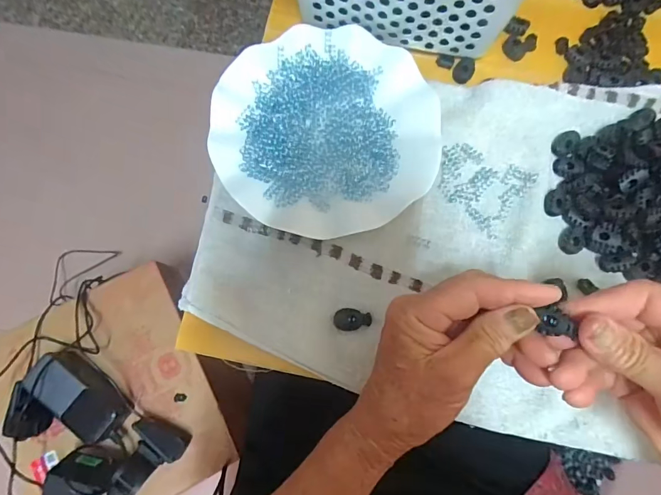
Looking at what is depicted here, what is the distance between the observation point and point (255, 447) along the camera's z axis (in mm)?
426

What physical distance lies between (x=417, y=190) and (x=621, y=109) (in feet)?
0.616

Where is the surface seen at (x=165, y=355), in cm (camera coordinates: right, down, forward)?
(-23.5, 15.5, 57.2)

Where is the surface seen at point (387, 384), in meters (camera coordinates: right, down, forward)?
(0.033, 0.079, 0.231)

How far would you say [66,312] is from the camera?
0.600 metres

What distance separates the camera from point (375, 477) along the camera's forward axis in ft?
0.805

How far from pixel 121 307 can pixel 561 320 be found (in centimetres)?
56.7

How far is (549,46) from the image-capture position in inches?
14.42

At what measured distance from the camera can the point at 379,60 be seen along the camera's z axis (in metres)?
0.343

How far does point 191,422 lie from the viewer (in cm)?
55.0

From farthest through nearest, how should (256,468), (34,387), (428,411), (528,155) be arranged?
(34,387) → (256,468) → (528,155) → (428,411)

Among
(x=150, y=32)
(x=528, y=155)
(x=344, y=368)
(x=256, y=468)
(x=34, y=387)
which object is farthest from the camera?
(x=150, y=32)

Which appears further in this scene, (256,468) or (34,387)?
(34,387)

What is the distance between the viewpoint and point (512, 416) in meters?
0.295

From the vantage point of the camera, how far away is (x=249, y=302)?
0.307 m

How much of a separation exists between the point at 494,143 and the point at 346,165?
0.128 metres

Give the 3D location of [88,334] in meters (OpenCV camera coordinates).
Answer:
(-0.334, 0.120, 0.551)

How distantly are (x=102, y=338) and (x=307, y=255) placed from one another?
1.359 ft

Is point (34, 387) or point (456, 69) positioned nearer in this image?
point (456, 69)

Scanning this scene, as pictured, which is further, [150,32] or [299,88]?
[150,32]

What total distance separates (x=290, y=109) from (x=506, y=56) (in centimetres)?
20.7

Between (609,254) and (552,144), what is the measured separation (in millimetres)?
100

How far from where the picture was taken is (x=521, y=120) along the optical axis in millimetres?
339
